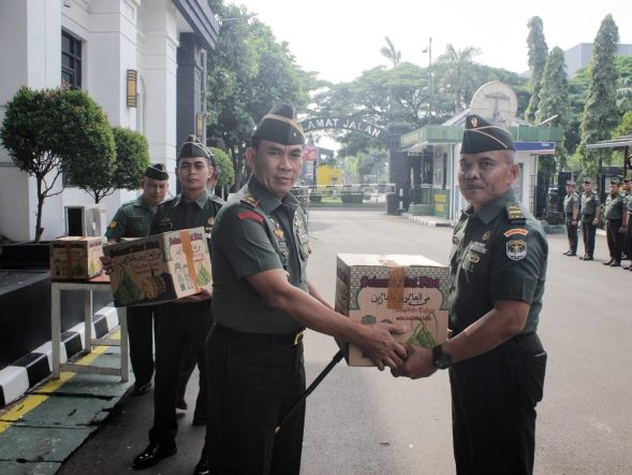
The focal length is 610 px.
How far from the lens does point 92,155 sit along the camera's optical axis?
6.32m

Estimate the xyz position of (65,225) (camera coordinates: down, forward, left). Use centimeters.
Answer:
(-16, 786, 319)

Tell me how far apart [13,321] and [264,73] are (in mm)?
23171

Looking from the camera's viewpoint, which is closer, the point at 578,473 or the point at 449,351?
the point at 449,351

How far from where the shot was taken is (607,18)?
95.3 feet

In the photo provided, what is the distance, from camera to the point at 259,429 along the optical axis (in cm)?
249

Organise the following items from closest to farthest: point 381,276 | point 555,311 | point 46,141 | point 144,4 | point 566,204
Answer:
point 381,276, point 46,141, point 555,311, point 144,4, point 566,204

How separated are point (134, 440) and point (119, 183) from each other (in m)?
4.78

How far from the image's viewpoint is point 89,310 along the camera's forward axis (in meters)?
5.47

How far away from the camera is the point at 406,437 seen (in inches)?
159

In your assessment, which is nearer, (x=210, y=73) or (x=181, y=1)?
(x=181, y=1)

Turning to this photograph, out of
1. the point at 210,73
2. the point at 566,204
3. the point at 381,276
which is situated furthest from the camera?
the point at 210,73

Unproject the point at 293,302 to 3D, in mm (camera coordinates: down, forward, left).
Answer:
(250, 2358, 87)

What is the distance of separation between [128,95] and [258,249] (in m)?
8.52

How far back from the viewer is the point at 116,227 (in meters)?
5.04

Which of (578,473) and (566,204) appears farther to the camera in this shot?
(566,204)

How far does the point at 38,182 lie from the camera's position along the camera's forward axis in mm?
6470

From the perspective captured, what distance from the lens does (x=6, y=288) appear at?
4.80 m

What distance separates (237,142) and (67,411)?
75.1 ft

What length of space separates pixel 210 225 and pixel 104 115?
126 inches

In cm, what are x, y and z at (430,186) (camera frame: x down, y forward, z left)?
(-242, 2906, -545)

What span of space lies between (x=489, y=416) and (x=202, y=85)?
53.6 ft

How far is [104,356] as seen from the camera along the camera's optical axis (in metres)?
5.76
